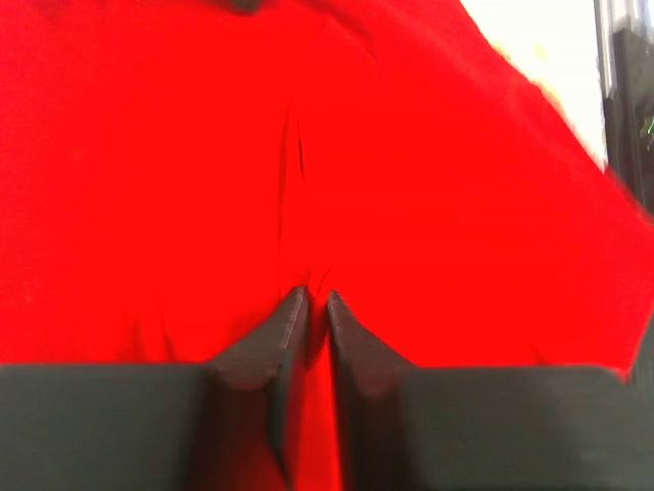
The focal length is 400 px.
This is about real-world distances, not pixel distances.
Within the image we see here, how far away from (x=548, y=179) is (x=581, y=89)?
107 mm

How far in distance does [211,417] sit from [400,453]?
0.020 meters

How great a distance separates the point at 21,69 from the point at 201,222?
8.2 cm

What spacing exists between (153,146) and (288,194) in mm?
59

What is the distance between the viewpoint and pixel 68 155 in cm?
14.4

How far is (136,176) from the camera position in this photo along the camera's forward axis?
0.503 feet

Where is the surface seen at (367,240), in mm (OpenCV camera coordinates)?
(24, -4, 198)

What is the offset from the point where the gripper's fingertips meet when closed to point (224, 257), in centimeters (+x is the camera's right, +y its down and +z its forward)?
(-3.7, -1.5, 1.4)

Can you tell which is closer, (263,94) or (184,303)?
(184,303)

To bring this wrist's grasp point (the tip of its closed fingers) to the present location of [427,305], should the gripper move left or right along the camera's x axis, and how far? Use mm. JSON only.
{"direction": "right", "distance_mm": 58}

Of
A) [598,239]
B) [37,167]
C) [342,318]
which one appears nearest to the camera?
[342,318]

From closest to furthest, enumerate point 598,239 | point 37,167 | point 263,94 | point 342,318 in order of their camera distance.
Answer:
point 342,318
point 37,167
point 263,94
point 598,239

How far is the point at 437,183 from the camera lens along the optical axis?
0.727 feet

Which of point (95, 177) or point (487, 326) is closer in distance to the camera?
point (95, 177)

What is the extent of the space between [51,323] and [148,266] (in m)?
0.036

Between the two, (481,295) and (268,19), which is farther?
(481,295)

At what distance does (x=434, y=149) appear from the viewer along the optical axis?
223 millimetres

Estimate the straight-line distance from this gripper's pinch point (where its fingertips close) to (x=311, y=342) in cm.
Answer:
2.8

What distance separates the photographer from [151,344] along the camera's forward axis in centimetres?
14.7

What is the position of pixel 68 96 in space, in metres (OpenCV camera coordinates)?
(-0.093, -0.057, 0.148)

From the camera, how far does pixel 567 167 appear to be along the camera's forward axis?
0.262 metres

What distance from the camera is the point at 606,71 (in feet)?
1.050

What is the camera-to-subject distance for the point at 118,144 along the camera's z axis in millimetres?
152

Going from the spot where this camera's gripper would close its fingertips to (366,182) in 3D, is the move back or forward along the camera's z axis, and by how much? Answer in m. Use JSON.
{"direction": "forward", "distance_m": 0.053}

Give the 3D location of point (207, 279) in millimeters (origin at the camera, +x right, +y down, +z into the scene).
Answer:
(-44, 12, 159)

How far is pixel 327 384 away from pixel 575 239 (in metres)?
0.197

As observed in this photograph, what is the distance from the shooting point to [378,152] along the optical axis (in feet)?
0.680
